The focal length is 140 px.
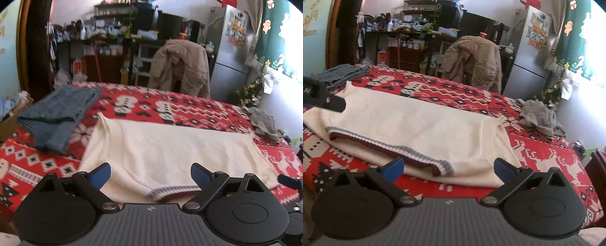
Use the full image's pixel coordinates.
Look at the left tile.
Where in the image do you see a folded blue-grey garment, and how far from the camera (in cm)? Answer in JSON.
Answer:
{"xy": [56, 113], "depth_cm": 28.1}

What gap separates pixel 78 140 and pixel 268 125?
0.640m

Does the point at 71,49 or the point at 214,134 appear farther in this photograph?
the point at 71,49

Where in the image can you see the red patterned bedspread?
(28, 166)

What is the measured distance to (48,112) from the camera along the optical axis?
27.8 cm

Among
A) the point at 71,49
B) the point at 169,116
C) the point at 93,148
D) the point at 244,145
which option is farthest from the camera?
the point at 71,49

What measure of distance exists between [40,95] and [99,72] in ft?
3.144

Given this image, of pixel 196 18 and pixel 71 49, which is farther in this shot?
pixel 71 49

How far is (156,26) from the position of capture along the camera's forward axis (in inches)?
60.50

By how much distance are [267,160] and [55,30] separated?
2.502 meters

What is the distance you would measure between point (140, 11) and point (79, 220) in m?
1.848

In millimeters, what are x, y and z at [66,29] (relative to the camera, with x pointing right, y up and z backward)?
(-1263, 1521, -1374)

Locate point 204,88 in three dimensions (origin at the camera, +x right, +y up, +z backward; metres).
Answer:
(0.471, 0.390, -1.160)

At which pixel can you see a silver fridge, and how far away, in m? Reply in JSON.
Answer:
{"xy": [231, 52], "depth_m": 1.285}

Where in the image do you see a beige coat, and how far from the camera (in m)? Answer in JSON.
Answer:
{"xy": [180, 66], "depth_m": 1.090}

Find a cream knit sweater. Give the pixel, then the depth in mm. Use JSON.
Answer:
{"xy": [170, 144], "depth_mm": 284}

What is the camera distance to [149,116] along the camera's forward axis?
0.386m

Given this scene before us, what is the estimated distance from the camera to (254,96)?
1.260 meters

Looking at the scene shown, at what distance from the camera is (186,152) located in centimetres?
27.1

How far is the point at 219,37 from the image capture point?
48.45 inches

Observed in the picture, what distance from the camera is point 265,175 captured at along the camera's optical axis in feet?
0.783

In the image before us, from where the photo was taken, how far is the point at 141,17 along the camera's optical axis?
1233 millimetres
